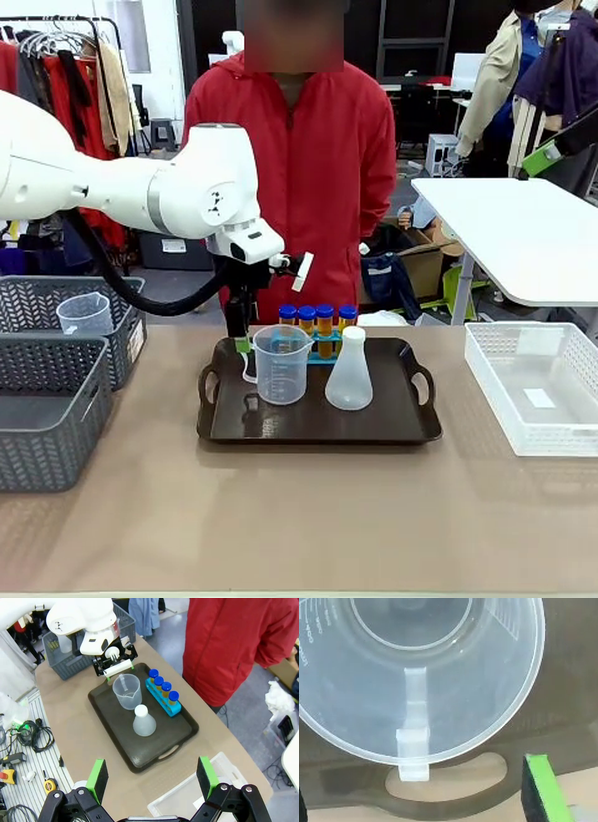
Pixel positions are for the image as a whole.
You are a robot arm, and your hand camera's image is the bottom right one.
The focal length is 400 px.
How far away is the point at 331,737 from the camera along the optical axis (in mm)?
141

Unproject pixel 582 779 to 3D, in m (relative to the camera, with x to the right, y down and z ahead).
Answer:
(0.107, 0.056, 0.306)

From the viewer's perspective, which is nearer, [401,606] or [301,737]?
[401,606]

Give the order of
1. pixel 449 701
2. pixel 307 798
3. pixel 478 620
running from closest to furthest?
pixel 449 701
pixel 478 620
pixel 307 798

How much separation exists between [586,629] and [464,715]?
0.132 meters

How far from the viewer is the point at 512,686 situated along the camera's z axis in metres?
0.146

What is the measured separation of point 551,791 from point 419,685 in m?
0.104

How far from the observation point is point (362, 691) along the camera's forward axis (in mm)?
182

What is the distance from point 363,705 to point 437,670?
2.33 inches

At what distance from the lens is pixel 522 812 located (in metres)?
0.316

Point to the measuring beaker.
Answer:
[405,615]

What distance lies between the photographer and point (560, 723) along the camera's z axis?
0.910 feet

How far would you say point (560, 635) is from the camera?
0.822ft

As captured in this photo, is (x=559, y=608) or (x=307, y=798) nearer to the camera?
(x=559, y=608)

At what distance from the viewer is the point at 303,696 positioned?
0.139m

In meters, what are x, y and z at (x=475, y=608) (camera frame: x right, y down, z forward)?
(0.018, -0.060, 0.236)

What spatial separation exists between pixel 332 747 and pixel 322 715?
5.44 inches

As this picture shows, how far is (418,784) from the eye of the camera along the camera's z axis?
0.958ft
